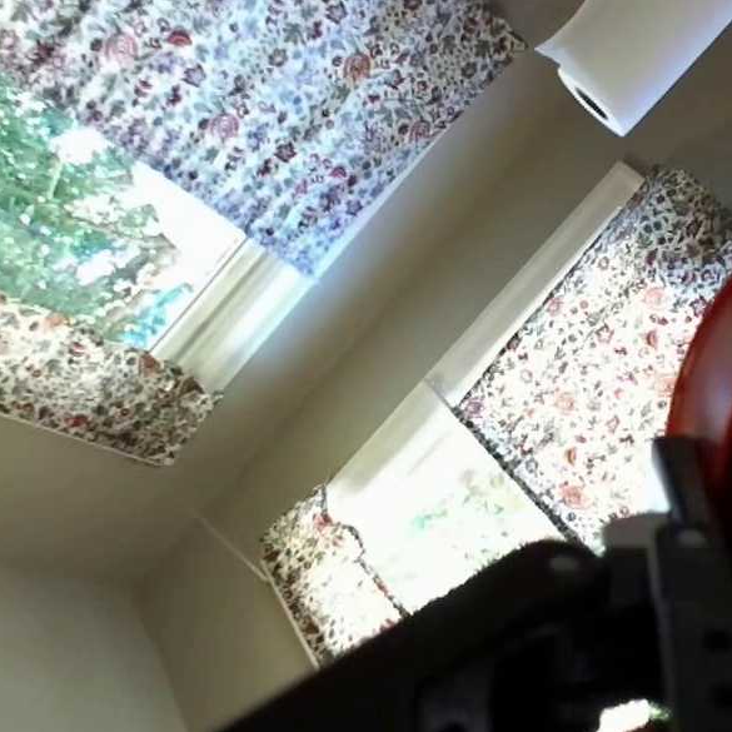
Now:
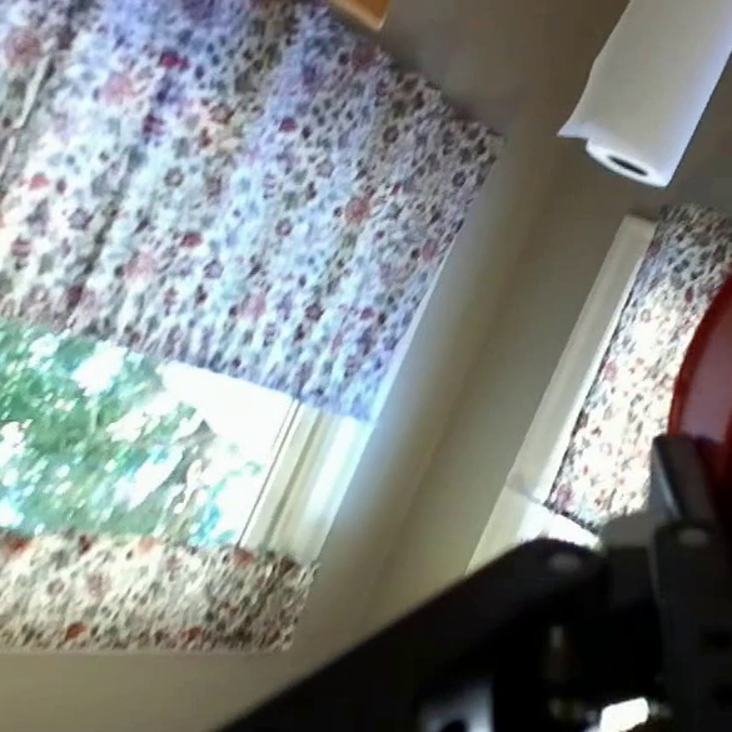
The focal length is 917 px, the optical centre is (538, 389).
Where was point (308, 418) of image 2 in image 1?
[252, 254]
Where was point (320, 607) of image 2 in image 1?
[212, 436]
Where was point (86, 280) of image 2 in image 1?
[60, 43]
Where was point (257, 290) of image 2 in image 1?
[233, 111]
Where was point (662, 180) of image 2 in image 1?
[620, 129]
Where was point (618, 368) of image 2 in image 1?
[563, 304]
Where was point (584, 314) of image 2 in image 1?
[550, 243]
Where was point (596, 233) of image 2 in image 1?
[587, 168]
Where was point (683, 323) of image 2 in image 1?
[637, 282]
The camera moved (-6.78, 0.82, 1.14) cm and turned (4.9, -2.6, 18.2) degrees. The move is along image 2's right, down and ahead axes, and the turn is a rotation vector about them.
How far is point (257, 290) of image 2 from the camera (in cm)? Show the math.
In image 1: (233, 111)
Lens distortion: small
Without the rotation = (233, 111) rotated by (-4.9, 2.6, -18.2) degrees = (226, 295)
Disparity in x = 226 - 257 = -31 px
Pixels from centre = 226 - 538 = -312 px
Depth = (focal length * move right - pixels from centre * move ahead) / disparity = (917 * (-6.78) - (-312) * 1.14) / (-31) = (-6217.26 - (-355.68)) / (-31) = -5861.58 / (-31) = 189.1 cm
